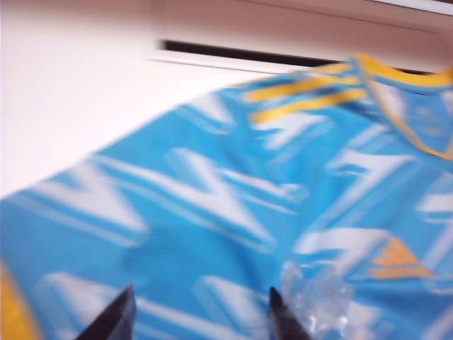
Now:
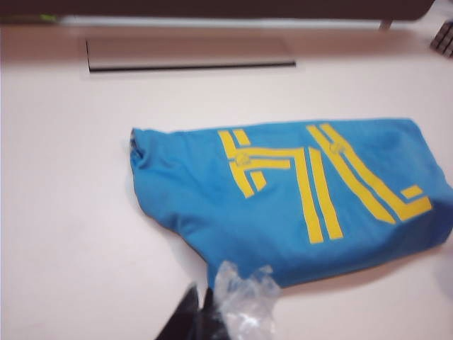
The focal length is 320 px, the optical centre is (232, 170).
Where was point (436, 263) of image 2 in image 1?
out of view
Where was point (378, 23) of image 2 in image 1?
out of view
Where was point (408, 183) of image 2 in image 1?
out of view
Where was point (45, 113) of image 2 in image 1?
[85, 119]
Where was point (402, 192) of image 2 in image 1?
out of view
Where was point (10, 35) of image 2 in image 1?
out of view
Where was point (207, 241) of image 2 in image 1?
out of view
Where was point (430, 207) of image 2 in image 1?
out of view
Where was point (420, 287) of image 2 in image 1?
out of view
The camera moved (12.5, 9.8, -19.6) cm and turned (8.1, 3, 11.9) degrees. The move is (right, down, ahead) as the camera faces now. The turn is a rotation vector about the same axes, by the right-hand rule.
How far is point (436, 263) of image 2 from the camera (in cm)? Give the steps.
Same point in image 1: out of view, so can't triangulate
Depth by eye ≈ 39.8 cm
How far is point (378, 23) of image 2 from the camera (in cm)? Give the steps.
Same point in image 1: out of view, so can't triangulate
Depth by eye ≈ 82.8 cm
